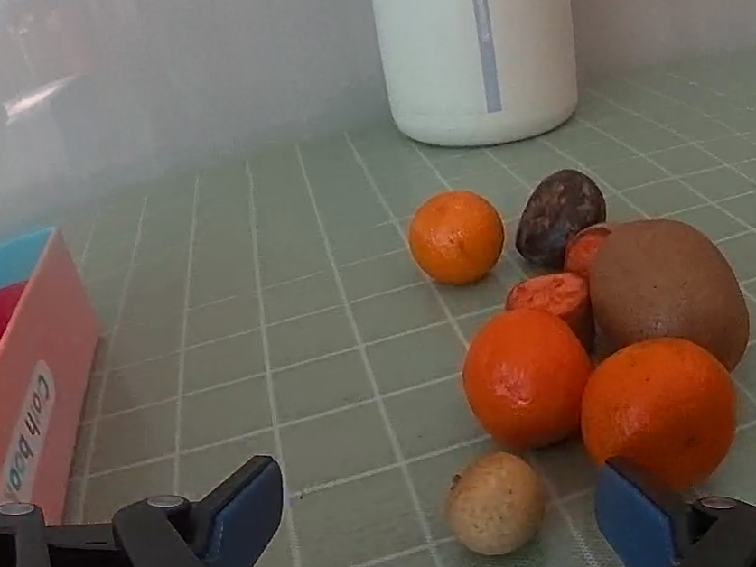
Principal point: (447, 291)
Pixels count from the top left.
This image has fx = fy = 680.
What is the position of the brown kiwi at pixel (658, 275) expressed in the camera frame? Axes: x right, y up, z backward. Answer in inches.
(2.6, 0.4, -7.7)
